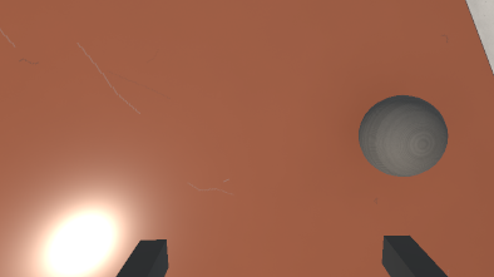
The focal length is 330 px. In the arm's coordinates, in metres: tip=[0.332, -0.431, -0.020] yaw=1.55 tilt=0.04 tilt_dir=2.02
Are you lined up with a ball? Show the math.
Ball: pixel (402, 135)
Spot straight below the gripper: (263, 188)
Error right in the image ≈ 0.063 m
Error up in the image ≈ 0.038 m
Image right, in the arm's axes = (cos(yaw), sin(yaw)) = (cos(1.55), sin(1.55)) = (0.021, 1.000)
Image up, in the arm's axes = (-sin(yaw), cos(yaw)) = (-1.000, 0.021)
Move = error right × image right + error up × image up = 0.063 × (0.021, 1.000) + 0.038 × (-1.000, 0.021) = (-0.037, 0.064) m
Target = tip + move = (0.332, -0.431) + (-0.037, 0.064) = (0.295, -0.367) m
Length of the move = √((-0.037)² + 0.064²) = 0.074 m
Lined up (within 0.02 m)? 0.074 ≥ 0.02, so no
